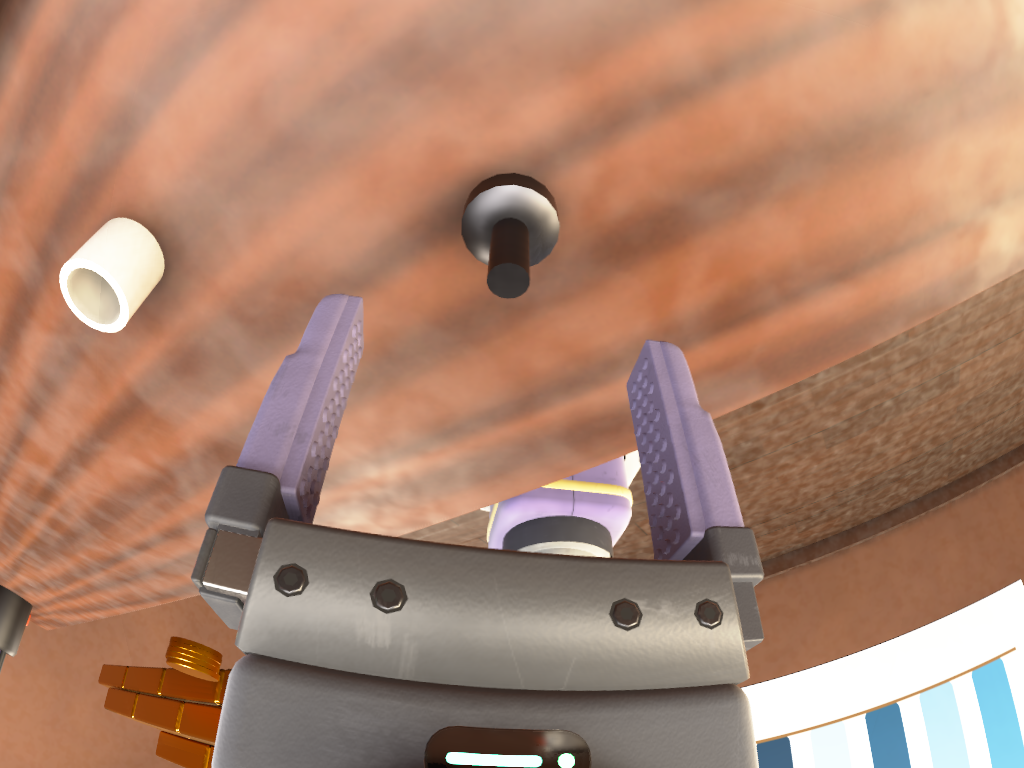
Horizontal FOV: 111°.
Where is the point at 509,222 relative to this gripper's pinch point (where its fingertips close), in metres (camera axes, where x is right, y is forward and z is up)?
(0.002, 0.027, 0.039)

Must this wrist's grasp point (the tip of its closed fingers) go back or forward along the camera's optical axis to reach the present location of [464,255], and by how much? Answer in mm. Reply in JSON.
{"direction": "forward", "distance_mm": 54}

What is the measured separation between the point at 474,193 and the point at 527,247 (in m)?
0.028

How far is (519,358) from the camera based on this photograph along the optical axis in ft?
0.719

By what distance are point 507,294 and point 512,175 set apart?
1.69 inches

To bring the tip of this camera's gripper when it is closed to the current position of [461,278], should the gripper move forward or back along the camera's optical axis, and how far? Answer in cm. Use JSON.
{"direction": "forward", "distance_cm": 6.1}

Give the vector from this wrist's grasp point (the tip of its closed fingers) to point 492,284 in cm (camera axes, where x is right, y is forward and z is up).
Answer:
(-0.3, 1.5, 1.7)

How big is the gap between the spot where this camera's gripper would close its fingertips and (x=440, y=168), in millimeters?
70

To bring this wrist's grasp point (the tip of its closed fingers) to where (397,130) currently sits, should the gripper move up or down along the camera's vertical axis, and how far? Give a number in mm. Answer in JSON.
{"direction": "up", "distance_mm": 69}

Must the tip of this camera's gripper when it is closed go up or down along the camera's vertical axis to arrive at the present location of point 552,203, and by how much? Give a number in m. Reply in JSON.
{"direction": "up", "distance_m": 0.047}

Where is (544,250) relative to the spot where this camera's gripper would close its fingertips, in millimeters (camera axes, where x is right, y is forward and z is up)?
(13, 39, 33)

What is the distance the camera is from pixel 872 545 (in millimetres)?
1919

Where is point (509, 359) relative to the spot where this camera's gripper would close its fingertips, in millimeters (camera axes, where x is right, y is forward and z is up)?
(1, 90, 0)

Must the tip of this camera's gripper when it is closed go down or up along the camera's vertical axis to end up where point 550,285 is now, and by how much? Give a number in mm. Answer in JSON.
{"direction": "up", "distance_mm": 26}

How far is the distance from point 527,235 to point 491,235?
0.011 m

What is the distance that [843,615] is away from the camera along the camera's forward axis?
1825mm

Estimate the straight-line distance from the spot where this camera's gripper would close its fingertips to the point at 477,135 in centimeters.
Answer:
7.1

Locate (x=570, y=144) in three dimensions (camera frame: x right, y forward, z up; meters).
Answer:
(0.018, 0.154, 0.075)

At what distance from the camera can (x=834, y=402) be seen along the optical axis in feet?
4.648

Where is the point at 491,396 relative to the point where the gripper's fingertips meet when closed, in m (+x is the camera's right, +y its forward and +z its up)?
(-0.007, 0.106, -0.016)
